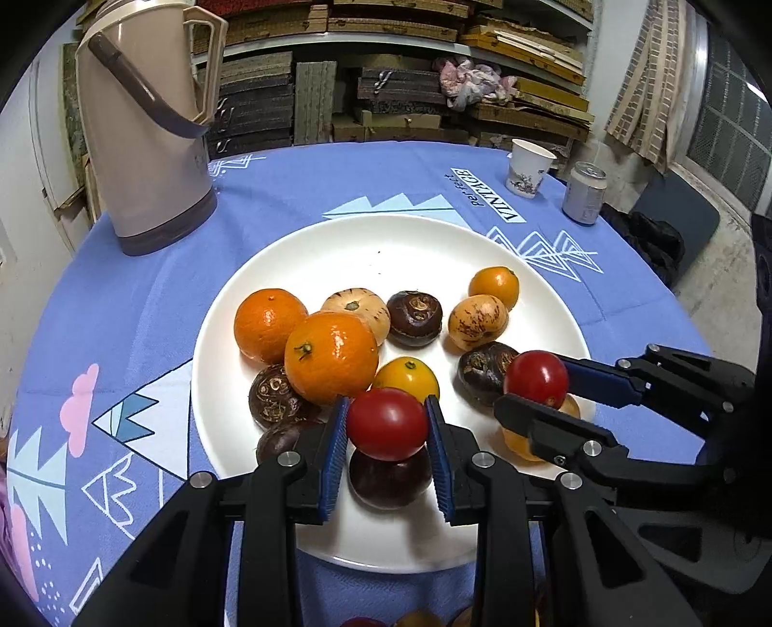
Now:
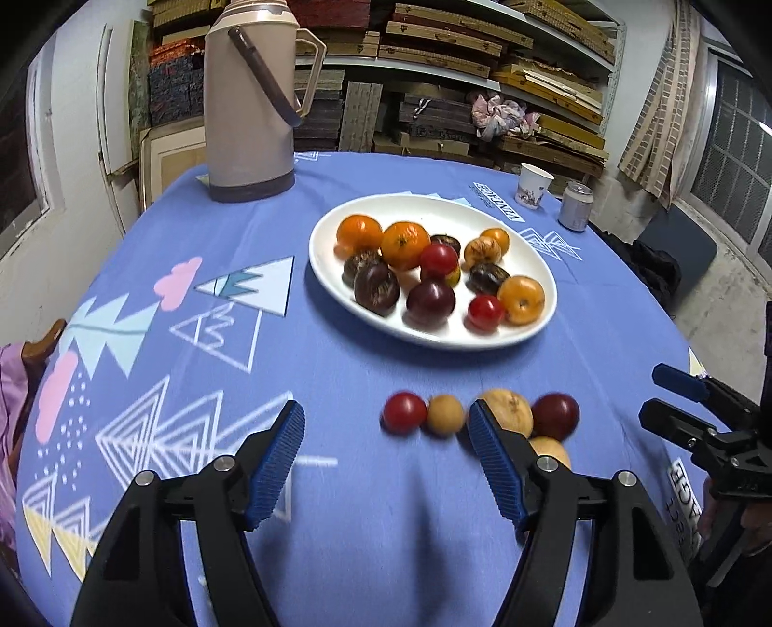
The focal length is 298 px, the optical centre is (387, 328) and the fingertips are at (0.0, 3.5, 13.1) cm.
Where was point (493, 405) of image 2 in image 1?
out of view
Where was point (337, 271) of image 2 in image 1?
[242, 398]
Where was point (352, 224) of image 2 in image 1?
[252, 317]
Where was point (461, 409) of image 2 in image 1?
out of view
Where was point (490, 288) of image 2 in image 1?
[492, 391]
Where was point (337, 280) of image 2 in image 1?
[244, 416]
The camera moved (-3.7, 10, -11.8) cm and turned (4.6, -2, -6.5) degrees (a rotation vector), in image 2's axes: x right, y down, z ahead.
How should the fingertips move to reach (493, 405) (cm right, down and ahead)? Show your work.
In image 1: out of view, so can't triangulate
Depth by eye: about 16.9 cm
Right of the camera: about 6.5 cm
Down from the camera: about 4.7 cm
From the fingertips = (right, down, depth) - fingertips = (6.5, 4.7, 16.9) - (0.0, 3.5, 13.1) = (6.5, 1.2, 3.8) cm
Is that point where the fingertips would close? no
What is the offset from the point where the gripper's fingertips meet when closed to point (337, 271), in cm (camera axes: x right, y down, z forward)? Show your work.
In image 1: (242, 398)
Lens distortion: large, but it mostly cancels out here
Without the rotation = (242, 398) rotated by (-4.6, 2, 6.5) degrees = (244, 406)
Parallax in y = 406 - 271 = 135 px
Pixels from centre = 406 - 328 = 78 px
Depth = (focal length * move down - pixels from centre * move ahead) / parallax = (298 * 10 - 78 * (-11.8)) / 135 = (2980 - (-920.4)) / 135 = 3900.4 / 135 = 28.9 cm
Right of the camera: about -5.0 cm
Down from the camera: about -5.6 cm
From the fingertips = (right, down, depth) - fingertips = (-5.0, -5.6, 28.9) - (0.0, 3.5, 13.1) = (-5.0, -9.1, 15.8) cm
Is that point where the fingertips would close? no
